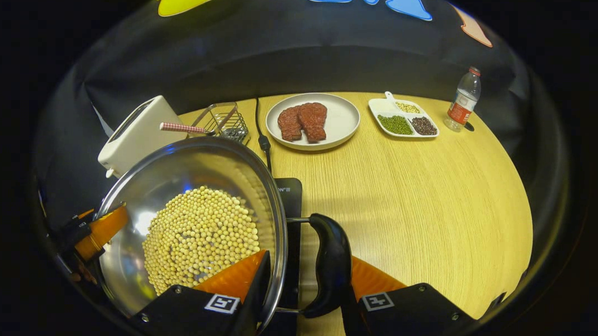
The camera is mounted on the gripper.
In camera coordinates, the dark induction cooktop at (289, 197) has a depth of 21 cm.
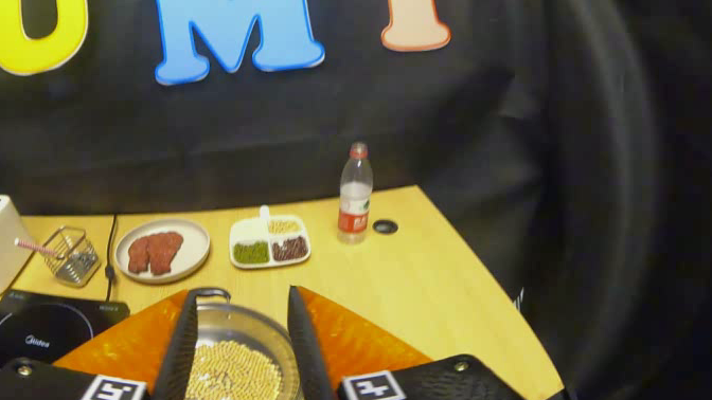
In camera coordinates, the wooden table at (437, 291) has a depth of 57 cm.
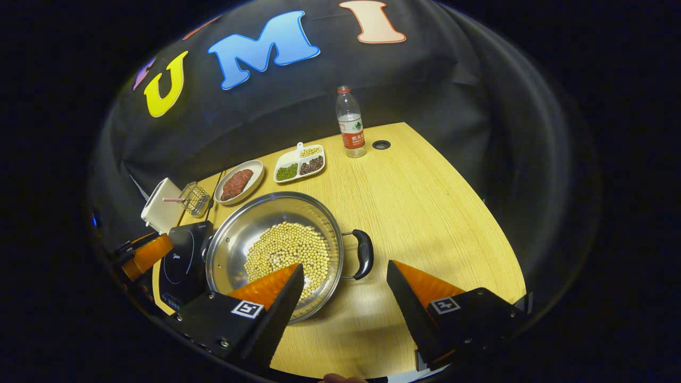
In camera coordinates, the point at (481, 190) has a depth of 63 cm.
